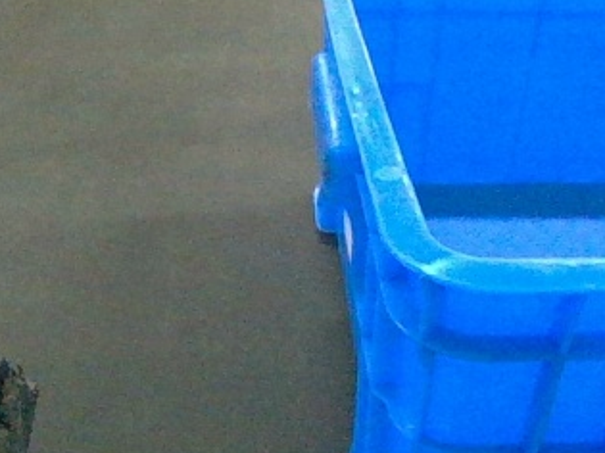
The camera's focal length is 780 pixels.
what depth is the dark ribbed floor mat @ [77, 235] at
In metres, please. roughly 0.520 metres
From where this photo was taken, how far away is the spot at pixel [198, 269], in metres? roughly 0.488 metres
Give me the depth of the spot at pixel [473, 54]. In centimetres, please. roughly 51.2 centimetres
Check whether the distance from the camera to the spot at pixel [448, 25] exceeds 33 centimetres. yes
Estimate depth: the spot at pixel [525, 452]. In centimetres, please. roughly 26.2 centimetres
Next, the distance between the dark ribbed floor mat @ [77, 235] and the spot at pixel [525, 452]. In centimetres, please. roughly 35.0 centimetres
